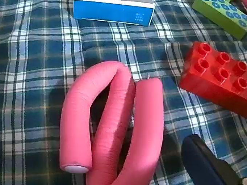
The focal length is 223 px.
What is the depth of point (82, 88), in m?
0.118
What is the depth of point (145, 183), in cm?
8.8
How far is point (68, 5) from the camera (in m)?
0.182
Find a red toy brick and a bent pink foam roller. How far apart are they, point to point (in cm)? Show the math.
Red toy brick: pixel (222, 84), depth: about 12.8 cm
Bent pink foam roller: pixel (112, 133), depth: about 10.7 cm
Gap across the image: about 7.9 cm
Depth gap = 12.8 - 10.7 = 2.1 cm
Straight-line distance = sqrt(gap across the image^2 + depth gap^2) = sqrt(7.9^2 + 2.1^2) = 8.2 cm
